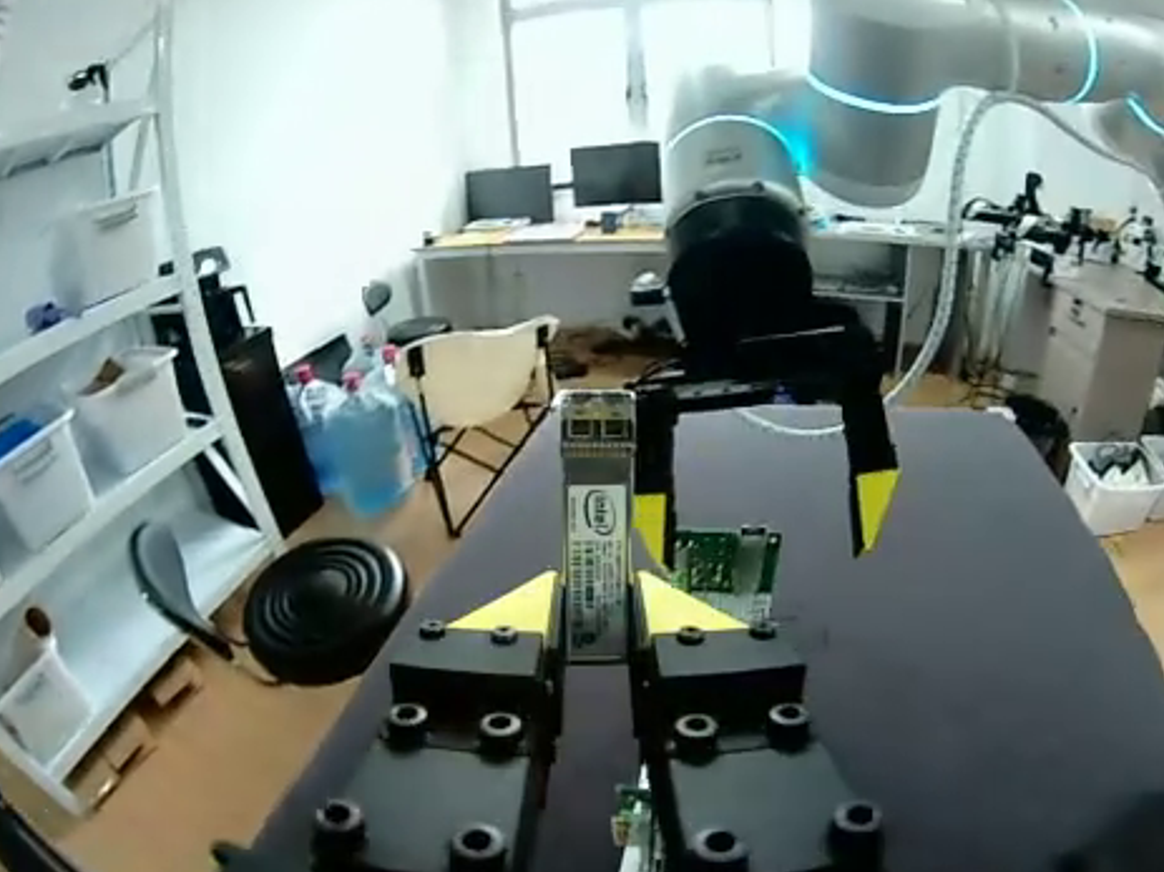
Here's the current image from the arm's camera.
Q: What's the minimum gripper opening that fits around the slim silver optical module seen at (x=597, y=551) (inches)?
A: 0.5
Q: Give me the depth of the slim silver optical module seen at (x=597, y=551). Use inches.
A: 3.9
